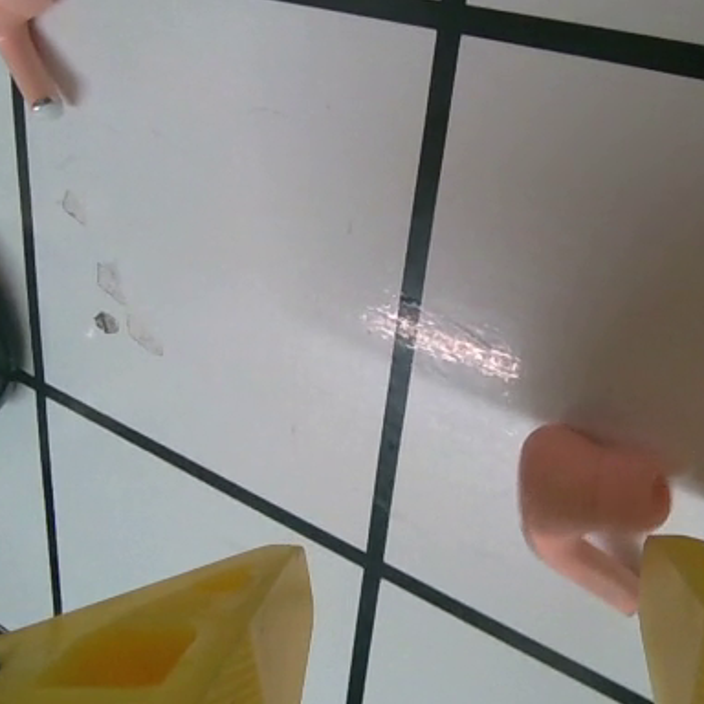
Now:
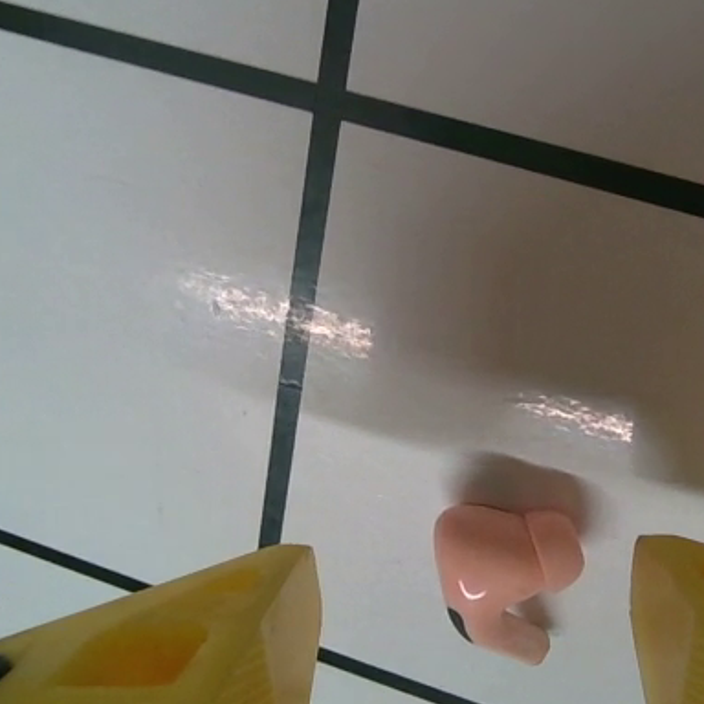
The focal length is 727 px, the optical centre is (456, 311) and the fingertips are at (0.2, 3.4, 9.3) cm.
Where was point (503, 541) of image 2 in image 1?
[583, 468]
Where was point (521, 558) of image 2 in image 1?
[600, 486]
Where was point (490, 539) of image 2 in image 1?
[571, 465]
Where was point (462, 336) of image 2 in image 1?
[566, 259]
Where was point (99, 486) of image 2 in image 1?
[246, 408]
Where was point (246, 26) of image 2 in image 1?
out of view
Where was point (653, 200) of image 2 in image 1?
out of view
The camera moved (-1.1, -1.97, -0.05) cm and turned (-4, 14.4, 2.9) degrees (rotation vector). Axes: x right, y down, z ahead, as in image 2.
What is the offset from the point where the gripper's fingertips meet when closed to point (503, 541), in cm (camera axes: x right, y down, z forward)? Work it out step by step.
Match in image 1: (583, 468)
Lens distortion: small
Corrected for the turn = (583, 468) rotated by (4, -14.4, -2.9) degrees = (405, 412)
Parallax in y = 412 - 541 = -129 px
Pixels from centre = 412 - 311 = 101 px
Depth = (focal length × move down - pixels from centre × move ahead) / parallax = (727 × (-1.97) - 101 × (-0.05)) / (-129) = (-1432.19 - (-5.05)) / (-129) = -1427.14 / (-129) = 11.1 cm
Right of the camera = (x - centre x) × depth / focal length = (503 - 456) × 11.1 / 727 = 0.7 cm
Down from the camera = (y - centre y) × depth / focal length = (541 - 311) × 11.1 / 727 = 3.5 cm
From the fingertips = (right, down, depth) - fingertips = (0.7, 3.5, 11.1) - (0.2, 3.4, 9.3) = (0.5, 0.1, 1.8) cm
Between the fingers? maybe
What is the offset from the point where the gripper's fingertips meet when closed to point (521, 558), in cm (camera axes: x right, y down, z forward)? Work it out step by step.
Match in image 1: (600, 486)
Lens distortion: small
Corrected for the turn = (600, 486) rotated by (4, -14.4, -2.9) degrees = (422, 427)
Parallax in y = 427 - 558 = -131 px
Pixels from centre = 427 - 311 = 116 px
Depth = (focal length × move down - pixels from centre × move ahead) / parallax = (727 × (-1.97) - 116 × (-0.05)) / (-131) = (-1432.19 - (-5.8)) / (-131) = -1426.39 / (-131) = 10.9 cm
Right of the camera = (x - centre x) × depth / focal length = (521 - 456) × 10.9 / 727 = 1.0 cm
Down from the camera = (y - centre y) × depth / focal length = (558 - 311) × 10.9 / 727 = 3.7 cm
From the fingertips = (right, down, depth) - fingertips = (1.0, 3.7, 10.9) - (0.2, 3.4, 9.3) = (0.8, 0.3, 1.6) cm
Between the fingers? maybe
